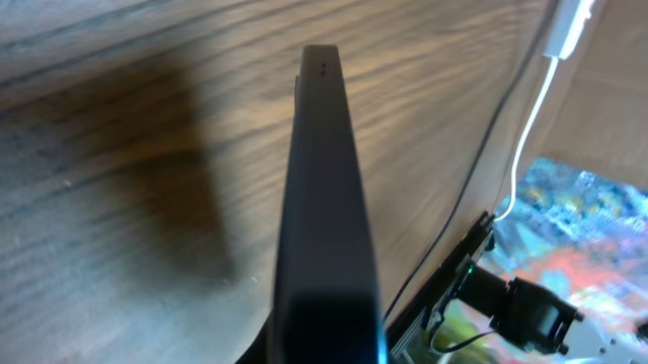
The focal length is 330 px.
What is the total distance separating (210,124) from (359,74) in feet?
0.29

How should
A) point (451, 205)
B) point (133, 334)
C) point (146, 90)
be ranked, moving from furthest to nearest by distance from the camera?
point (451, 205) → point (133, 334) → point (146, 90)

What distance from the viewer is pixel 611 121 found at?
2.434ft

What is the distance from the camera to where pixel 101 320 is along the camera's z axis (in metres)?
0.12

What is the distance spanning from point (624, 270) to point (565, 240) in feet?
0.47

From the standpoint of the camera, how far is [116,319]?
0.411 ft

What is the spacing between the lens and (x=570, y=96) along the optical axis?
771 millimetres

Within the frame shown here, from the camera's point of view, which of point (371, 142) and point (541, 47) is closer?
point (371, 142)

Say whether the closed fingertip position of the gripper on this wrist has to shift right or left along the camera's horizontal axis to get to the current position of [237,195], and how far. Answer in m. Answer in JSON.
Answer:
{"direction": "left", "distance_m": 0.037}

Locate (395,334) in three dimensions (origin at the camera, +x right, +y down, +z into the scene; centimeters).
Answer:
(1.7, 3.5, 7.7)

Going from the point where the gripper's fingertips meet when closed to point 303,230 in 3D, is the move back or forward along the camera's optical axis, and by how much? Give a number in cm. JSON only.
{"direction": "back", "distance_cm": 4.0}

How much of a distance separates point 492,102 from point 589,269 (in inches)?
34.11

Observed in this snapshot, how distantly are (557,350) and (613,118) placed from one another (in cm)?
60.7

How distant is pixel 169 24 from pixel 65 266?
0.08m

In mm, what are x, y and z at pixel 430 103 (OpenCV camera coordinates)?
(81, -60, 250)

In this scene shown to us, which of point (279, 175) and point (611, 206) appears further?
point (611, 206)

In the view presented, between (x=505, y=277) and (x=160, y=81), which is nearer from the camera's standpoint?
(x=160, y=81)

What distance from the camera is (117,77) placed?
0.305 ft

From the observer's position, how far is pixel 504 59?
33.5 centimetres

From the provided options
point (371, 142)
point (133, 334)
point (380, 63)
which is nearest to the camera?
point (133, 334)

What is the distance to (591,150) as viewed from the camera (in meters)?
0.79

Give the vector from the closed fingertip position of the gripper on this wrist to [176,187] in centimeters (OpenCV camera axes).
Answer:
(-5.4, -3.2, 2.6)

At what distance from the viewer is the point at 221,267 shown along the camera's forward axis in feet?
0.51

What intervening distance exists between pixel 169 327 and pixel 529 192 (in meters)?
1.04

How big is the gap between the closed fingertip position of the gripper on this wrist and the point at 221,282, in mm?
83

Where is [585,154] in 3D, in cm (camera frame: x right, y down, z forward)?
(64.4, -7.1, 80.3)

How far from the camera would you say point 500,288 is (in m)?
0.47
